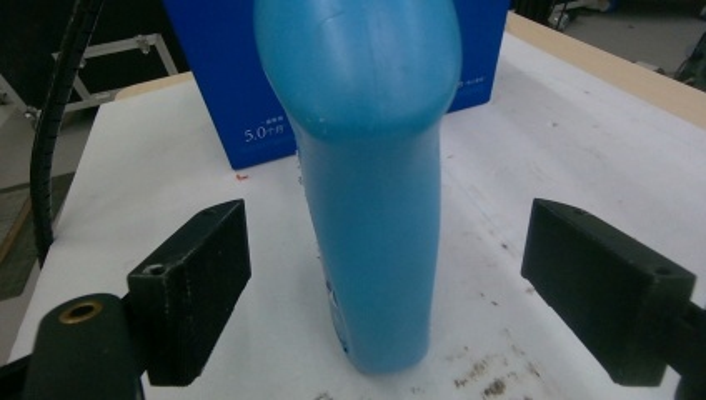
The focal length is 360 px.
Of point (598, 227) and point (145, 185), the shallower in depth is point (598, 227).
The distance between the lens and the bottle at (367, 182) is 89 mm.
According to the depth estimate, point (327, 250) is 116 mm from the camera.
